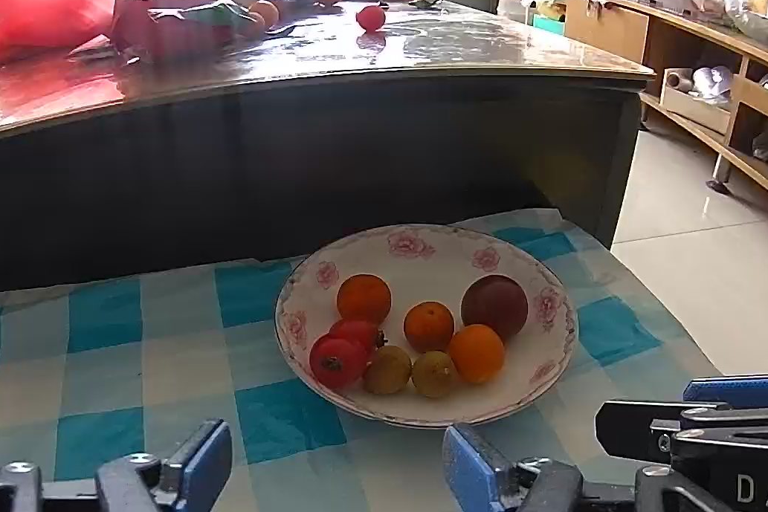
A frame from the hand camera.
Between the white flowered bowl near 427,261 and the tomato near 337,359, which one has the shorter length in reality?
=> the tomato
Vertical direction only, in the image: which way is the white flowered bowl near 427,261 from the tomato near 337,359, up or down?
=> up
Along the camera's axes, how far is it from the white flowered bowl near 427,261 to the small orange fruit near 366,299 in each of left/right, up/down and forward/back?
=> left 4.7 cm / down 2.7 cm / back 5.0 cm
